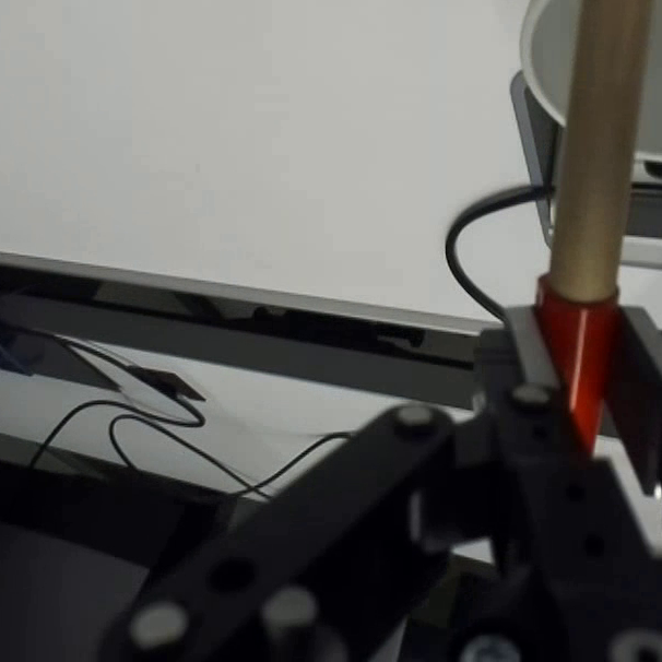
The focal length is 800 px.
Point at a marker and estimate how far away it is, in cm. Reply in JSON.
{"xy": [605, 84], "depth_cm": 13.7}
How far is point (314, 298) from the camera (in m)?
0.660
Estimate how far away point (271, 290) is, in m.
0.672
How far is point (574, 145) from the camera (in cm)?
14.4
